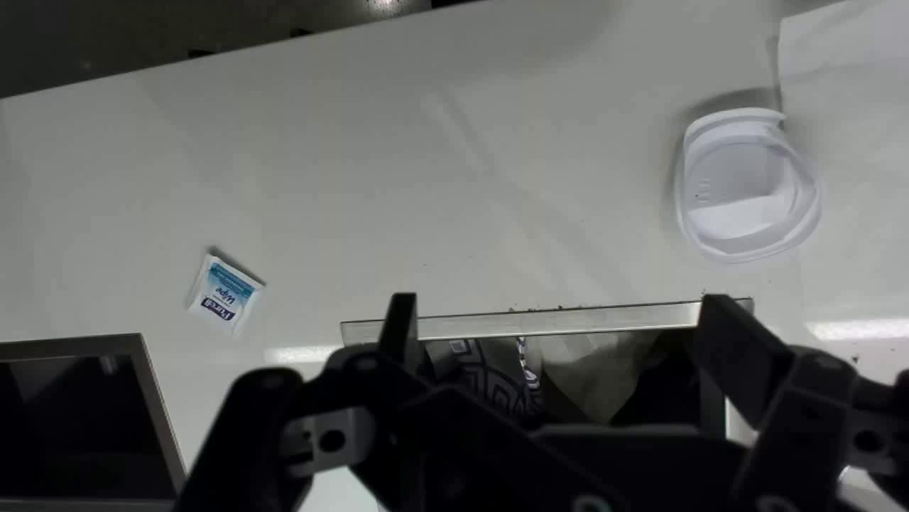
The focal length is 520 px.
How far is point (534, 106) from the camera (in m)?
0.329
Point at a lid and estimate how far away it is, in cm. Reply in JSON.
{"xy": [746, 183], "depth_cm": 30.3}
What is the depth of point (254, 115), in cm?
37.5
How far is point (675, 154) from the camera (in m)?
0.319
